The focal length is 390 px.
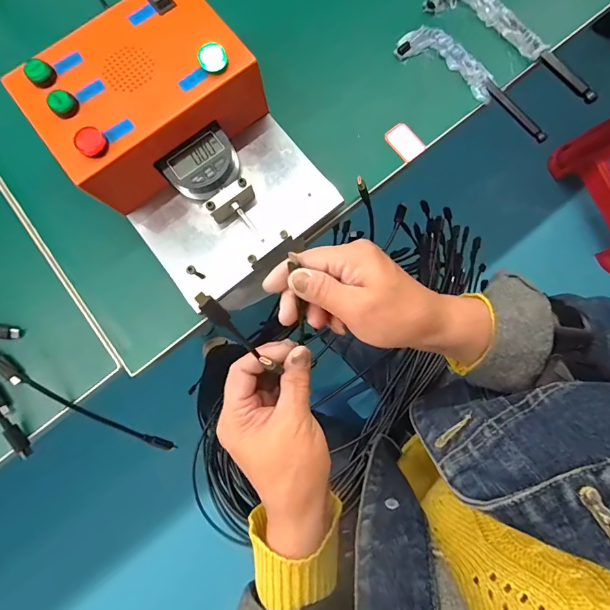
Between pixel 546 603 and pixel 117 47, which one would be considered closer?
pixel 546 603

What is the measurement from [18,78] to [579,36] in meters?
1.338

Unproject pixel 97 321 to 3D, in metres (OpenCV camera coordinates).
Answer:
(-0.173, 0.010, 0.334)

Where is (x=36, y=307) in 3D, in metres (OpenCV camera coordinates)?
(-0.224, -0.001, 0.334)

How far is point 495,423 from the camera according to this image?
0.759 feet

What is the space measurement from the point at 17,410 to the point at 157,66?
29.3cm

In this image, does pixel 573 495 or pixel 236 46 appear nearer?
pixel 573 495

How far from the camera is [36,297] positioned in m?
0.335

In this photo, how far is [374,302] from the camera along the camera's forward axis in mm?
243

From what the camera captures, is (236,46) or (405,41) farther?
(405,41)

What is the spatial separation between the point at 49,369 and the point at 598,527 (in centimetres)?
36.9

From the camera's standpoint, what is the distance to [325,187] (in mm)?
309

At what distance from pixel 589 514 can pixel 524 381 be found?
0.118 metres

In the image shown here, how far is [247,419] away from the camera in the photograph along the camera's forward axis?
260 mm

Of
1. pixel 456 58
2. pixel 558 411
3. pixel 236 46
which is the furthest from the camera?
pixel 456 58

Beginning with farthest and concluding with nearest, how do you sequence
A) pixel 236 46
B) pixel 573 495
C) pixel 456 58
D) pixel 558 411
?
pixel 456 58, pixel 236 46, pixel 558 411, pixel 573 495

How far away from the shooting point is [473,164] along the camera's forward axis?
1267 millimetres

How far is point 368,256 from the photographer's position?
244mm

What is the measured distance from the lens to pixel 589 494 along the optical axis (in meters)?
0.168

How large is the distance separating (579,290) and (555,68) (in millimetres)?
1176

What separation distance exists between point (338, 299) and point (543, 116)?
1.194 m

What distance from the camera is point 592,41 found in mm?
941

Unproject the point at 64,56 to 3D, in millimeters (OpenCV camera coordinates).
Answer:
(-171, -178, 258)
